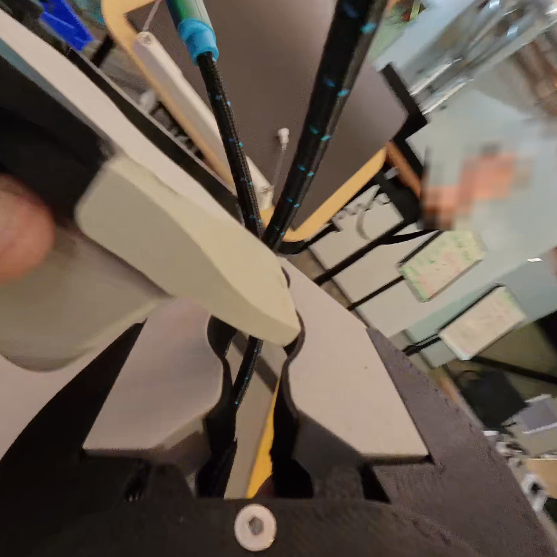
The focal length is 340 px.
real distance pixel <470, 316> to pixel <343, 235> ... 3.15m.
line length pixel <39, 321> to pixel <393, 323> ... 5.15m.
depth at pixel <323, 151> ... 0.08m.
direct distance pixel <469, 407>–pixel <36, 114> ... 3.19m.
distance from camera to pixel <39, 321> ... 0.07m.
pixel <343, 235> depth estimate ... 4.62m.
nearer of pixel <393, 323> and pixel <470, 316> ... Pixel <470, 316>.
